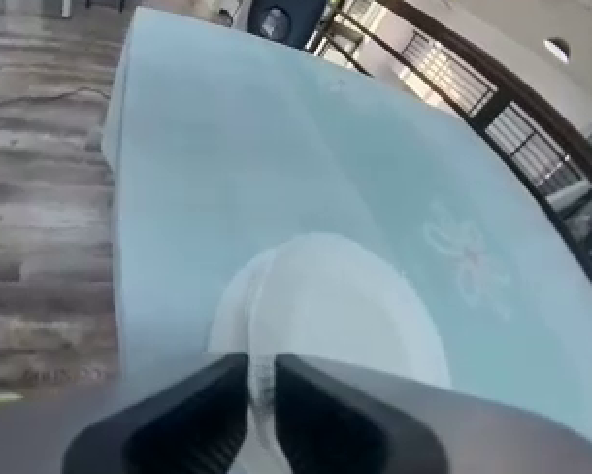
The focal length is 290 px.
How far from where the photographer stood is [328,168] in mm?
287

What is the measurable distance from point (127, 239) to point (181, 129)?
12.0 centimetres

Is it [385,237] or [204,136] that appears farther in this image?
[385,237]

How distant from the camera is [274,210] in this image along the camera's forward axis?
21.6cm

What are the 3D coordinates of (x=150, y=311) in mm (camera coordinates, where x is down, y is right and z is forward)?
(38, -70, 132)

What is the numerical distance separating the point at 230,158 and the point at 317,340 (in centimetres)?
15.8

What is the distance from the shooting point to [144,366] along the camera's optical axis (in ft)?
0.40

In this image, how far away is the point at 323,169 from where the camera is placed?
0.925 ft

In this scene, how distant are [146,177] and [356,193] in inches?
7.52

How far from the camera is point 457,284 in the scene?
0.28 meters

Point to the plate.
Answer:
[261, 385]

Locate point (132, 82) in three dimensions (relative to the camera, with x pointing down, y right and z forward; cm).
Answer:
(-14.6, -15.2, 22.8)

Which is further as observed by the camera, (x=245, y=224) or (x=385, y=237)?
(x=385, y=237)

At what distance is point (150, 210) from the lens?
16.3 cm

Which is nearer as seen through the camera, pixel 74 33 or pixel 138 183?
pixel 138 183

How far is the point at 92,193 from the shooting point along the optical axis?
96.2cm

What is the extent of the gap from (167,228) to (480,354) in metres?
0.27

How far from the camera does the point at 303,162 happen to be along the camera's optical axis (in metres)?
0.27
